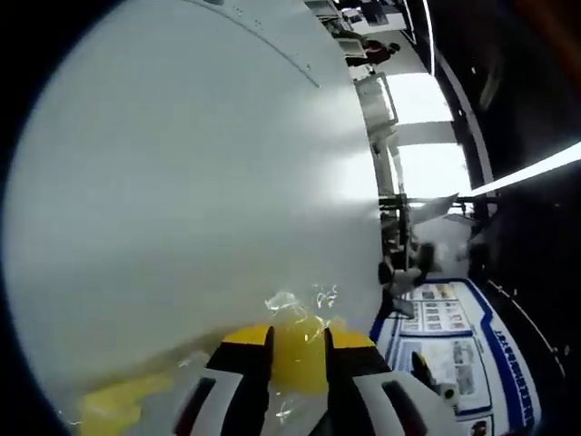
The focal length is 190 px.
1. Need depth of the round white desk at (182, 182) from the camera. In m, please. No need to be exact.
~0.09 metres
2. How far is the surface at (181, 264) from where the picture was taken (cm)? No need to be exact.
~9 centimetres
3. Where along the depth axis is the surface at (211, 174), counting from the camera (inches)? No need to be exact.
~4 inches
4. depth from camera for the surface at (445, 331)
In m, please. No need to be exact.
~1.67 metres
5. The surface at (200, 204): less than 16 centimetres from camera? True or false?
True
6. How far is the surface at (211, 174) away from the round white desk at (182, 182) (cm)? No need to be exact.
~2 centimetres
